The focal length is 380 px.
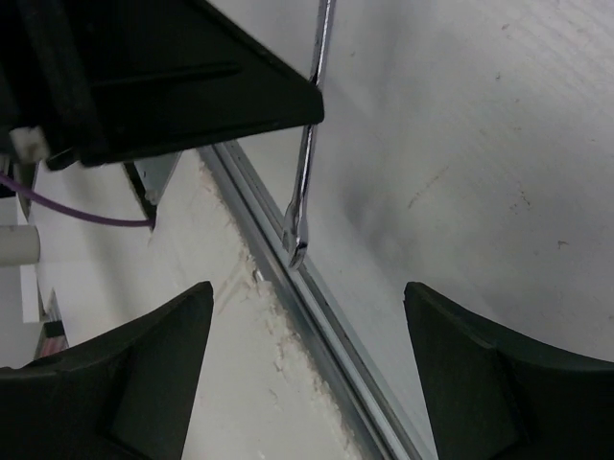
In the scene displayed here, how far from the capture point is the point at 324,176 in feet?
0.75

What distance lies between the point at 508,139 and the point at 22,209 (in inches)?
40.30

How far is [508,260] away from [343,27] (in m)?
0.15

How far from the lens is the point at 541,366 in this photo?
0.06 m

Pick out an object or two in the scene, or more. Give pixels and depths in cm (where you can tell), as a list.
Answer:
- metal rail (326, 326): 23.5 cm
- wrench (307, 163)

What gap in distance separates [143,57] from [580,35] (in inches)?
6.12

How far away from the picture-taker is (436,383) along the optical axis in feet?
0.36

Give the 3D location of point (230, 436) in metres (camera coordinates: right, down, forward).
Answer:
(-0.066, 0.166, 0.303)

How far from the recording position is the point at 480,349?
0.271 feet

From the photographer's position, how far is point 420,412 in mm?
191

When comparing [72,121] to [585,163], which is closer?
[72,121]

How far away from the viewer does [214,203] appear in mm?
306

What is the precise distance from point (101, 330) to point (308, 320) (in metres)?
0.40

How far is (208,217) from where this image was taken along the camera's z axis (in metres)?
0.31

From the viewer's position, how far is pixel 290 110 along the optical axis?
0.14 metres

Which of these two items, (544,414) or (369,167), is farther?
(369,167)

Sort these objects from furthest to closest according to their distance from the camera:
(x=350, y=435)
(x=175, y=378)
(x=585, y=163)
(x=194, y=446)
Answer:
(x=194, y=446)
(x=350, y=435)
(x=585, y=163)
(x=175, y=378)

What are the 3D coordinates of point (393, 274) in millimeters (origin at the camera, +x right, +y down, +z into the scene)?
(43, 22, 198)
